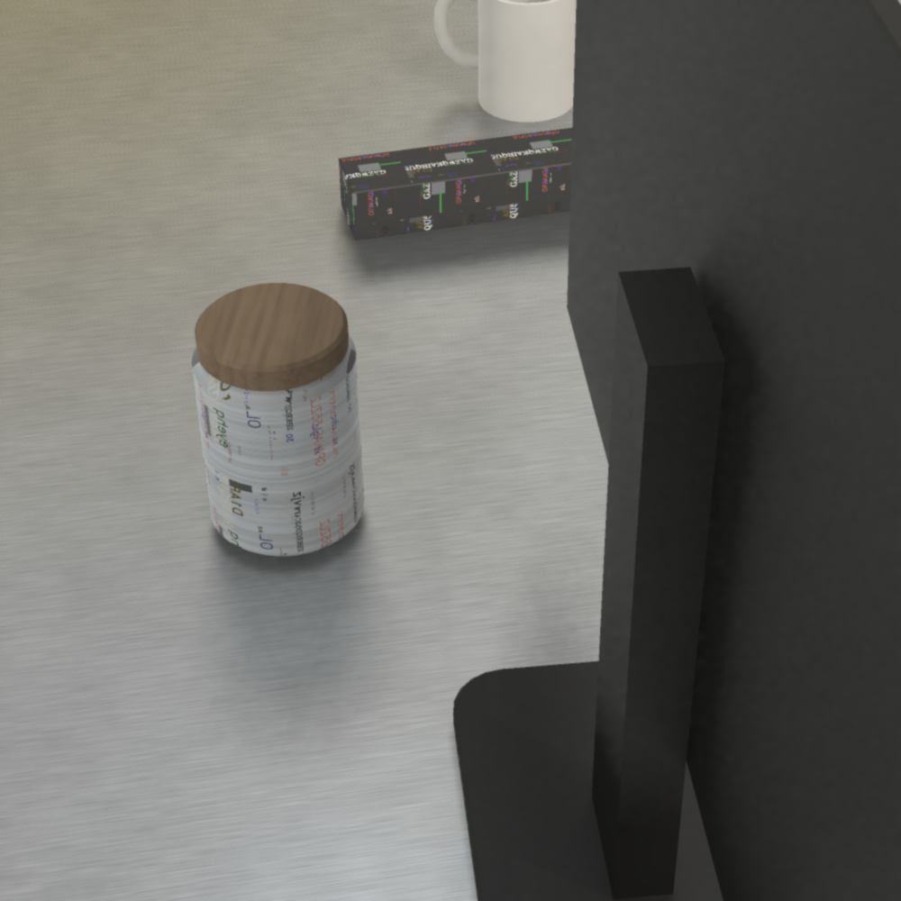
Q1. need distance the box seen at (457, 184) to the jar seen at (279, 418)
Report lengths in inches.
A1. 13.1 in

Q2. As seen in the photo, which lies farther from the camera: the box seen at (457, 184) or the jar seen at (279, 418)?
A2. The box

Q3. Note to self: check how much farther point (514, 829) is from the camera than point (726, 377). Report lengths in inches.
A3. 7.5 in

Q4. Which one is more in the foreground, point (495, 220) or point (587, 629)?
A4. Point (587, 629)

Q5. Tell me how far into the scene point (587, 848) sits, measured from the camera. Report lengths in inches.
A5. 30.8 in

